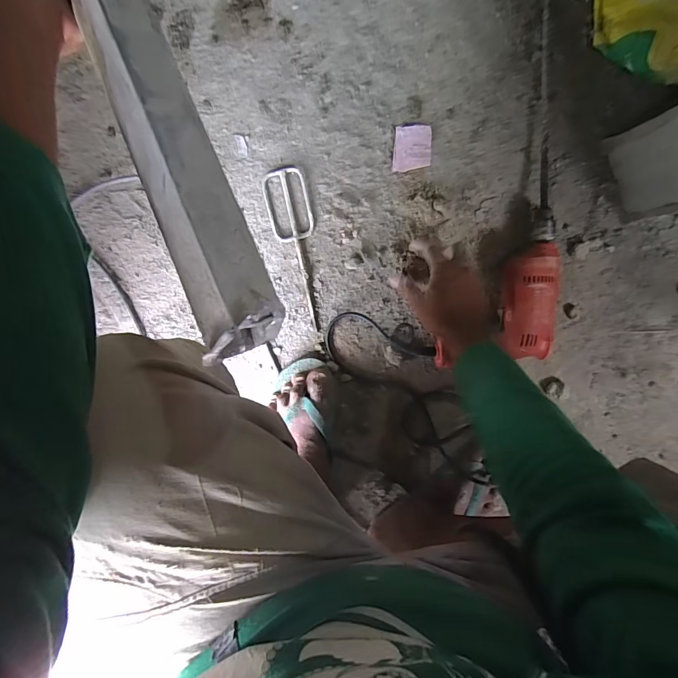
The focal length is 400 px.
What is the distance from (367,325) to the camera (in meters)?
0.61

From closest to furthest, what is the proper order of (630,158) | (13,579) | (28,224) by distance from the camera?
(13,579)
(28,224)
(630,158)

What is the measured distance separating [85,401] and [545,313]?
1.832 feet

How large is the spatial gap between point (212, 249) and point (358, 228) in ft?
1.51

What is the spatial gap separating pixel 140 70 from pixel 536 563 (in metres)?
0.41

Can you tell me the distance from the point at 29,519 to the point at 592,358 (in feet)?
2.33

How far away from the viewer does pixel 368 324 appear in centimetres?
61.5

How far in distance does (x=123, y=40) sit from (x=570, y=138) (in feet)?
2.07

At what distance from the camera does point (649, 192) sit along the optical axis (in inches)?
21.10

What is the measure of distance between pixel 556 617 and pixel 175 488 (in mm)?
275

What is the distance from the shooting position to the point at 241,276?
0.16 metres

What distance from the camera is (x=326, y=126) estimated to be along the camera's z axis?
22.59 inches

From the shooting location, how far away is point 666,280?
2.033ft

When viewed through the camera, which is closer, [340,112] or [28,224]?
[28,224]

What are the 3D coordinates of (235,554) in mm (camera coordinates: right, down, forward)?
(-69, 144, 265)

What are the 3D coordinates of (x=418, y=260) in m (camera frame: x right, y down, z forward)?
(0.119, -0.118, 0.594)

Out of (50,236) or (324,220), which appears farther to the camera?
(324,220)

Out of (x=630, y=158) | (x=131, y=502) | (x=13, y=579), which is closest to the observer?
(x=13, y=579)

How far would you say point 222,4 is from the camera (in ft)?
1.80

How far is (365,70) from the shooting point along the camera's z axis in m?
0.57

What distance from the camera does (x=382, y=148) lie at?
0.58 metres

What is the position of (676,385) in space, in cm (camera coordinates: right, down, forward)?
(54.2, 7.4, 63.6)

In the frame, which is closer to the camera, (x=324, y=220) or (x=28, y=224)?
(x=28, y=224)
